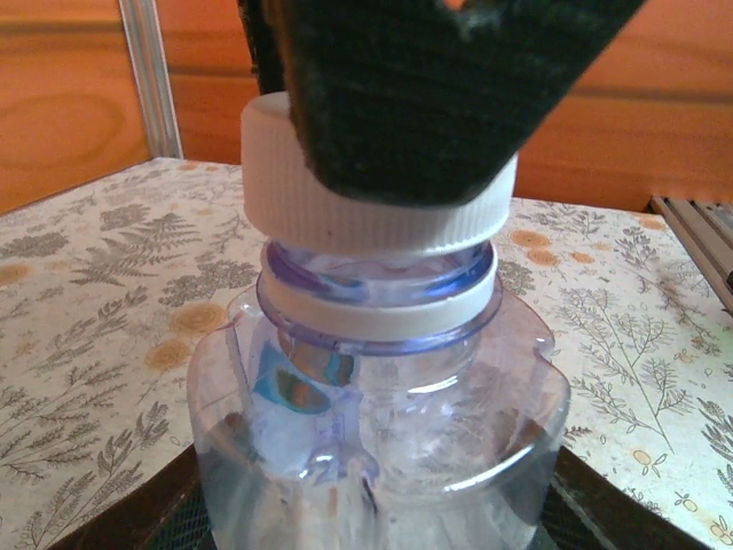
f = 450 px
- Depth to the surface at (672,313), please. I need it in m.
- Maybe 0.347 meters.
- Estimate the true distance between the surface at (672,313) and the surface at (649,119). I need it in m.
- Close to 0.299 meters.
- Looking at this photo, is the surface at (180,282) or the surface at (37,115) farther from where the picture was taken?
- The surface at (37,115) sits farther back.
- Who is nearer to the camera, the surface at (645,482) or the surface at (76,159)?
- The nearer one is the surface at (645,482).
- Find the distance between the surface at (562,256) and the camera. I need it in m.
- Around 0.428 meters.
